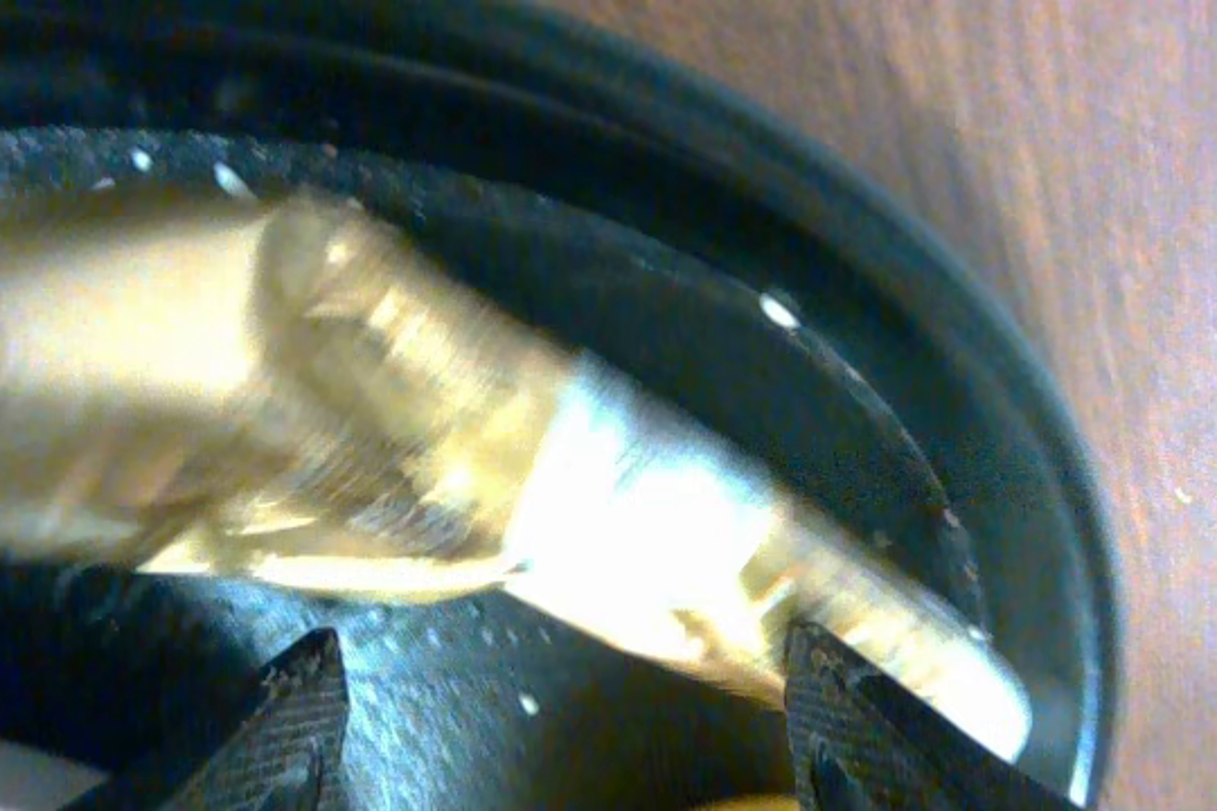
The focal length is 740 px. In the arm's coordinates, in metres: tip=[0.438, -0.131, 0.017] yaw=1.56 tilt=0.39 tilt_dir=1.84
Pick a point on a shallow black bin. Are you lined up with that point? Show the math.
Shallow black bin: at (607, 192)
Spot straight below the gripper: (533, 611)
Gap right in the picture: about 0.013 m
Gap up in the picture: about 0.058 m
Picture right, in the arm's axes = (cos(yaw), sin(yaw)) = (cos(1.56), sin(1.56)) = (0.011, 1.000)
Picture up, in the arm's axes = (-sin(yaw), cos(yaw)) = (-1.000, 0.011)
Move = gap right * picture right + gap up * picture up = 0.013 * (0.011, 1.000) + 0.058 * (-1.000, 0.011) = (-0.058, 0.014) m
Goal = tip + move = (0.438, -0.131) + (-0.058, 0.014) = (0.380, -0.117) m
Distance to move = sqrt((-0.058)^2 + 0.014^2) = 0.060 m
Lined up (within 0.02 m)? 0.060 >= 0.02, so no
